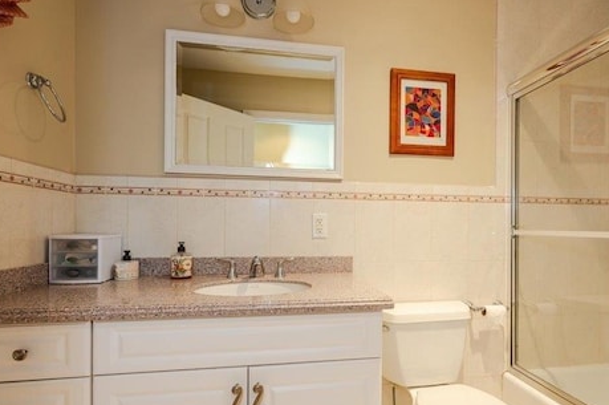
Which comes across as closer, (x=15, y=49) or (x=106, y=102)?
(x=15, y=49)

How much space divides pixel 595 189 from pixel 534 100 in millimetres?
577

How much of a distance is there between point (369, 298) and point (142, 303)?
669 mm

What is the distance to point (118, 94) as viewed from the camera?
166 cm

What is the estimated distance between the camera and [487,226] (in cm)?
179

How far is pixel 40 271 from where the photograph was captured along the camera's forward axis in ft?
4.54

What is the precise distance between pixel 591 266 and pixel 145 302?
81.3 inches

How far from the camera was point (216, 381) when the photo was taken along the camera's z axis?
105 cm

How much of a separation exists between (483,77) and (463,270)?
0.99 metres

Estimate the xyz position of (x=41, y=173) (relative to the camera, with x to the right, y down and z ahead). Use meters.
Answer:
(-0.95, -0.10, 1.41)

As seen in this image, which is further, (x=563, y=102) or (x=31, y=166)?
(x=563, y=102)

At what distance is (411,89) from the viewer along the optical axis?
177cm

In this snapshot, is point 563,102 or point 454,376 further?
point 563,102

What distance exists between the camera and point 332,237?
5.57 feet

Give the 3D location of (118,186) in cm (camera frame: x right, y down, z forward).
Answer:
(-79, -6, 164)

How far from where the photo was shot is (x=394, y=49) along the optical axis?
1.79 metres

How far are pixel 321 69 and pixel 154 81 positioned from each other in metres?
0.74

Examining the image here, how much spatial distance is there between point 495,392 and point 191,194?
179 cm

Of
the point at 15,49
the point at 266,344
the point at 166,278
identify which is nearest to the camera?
the point at 266,344

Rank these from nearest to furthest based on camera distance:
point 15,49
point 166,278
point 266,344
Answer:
point 266,344 → point 15,49 → point 166,278

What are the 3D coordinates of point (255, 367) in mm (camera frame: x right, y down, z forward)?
(-143, 493, 1066)

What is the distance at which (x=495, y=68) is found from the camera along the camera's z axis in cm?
186

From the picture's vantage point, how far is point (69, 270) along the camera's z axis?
4.64 ft
